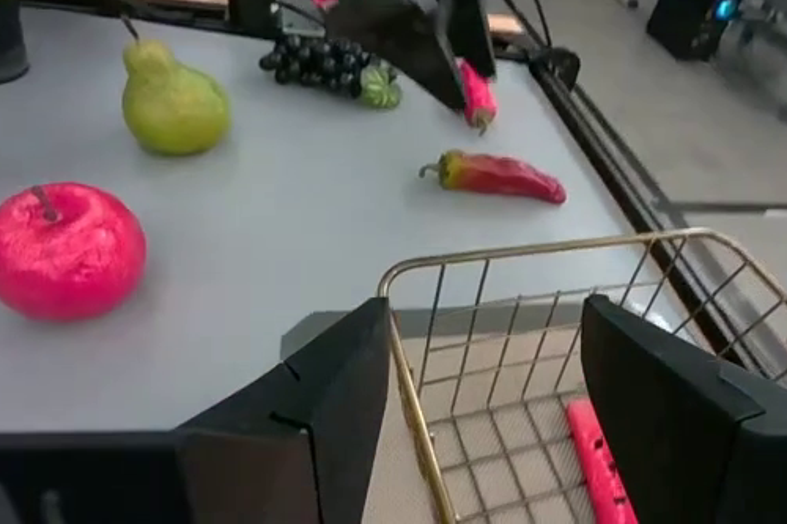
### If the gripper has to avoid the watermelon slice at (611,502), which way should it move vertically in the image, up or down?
up

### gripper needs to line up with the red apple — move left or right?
left

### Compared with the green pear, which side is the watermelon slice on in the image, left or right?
right

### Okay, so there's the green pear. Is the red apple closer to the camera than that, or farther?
closer

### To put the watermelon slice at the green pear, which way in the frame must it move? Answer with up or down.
up

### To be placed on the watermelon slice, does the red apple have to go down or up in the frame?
down

